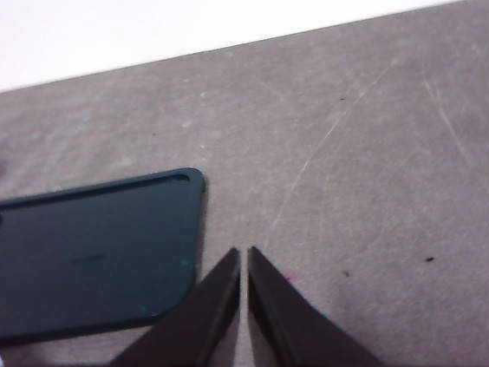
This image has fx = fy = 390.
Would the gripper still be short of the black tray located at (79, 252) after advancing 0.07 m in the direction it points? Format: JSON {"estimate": true}
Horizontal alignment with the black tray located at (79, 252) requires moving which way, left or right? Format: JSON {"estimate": "left"}
